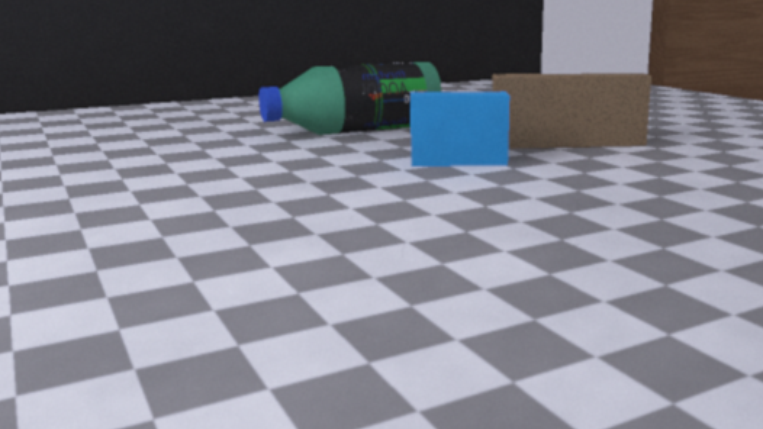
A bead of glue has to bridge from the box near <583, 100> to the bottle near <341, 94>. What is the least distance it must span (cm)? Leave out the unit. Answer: 7.7
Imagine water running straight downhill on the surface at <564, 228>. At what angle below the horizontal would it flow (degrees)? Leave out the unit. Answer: 0
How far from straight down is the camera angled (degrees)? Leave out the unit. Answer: 73
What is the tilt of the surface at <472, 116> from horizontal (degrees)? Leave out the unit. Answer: 90
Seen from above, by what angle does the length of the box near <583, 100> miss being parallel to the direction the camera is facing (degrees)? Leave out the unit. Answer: 90
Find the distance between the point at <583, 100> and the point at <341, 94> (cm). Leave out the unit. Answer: 20.7
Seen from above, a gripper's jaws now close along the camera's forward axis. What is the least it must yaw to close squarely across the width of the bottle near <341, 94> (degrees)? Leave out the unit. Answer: 22
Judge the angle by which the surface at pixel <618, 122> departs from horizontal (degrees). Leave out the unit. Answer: 90
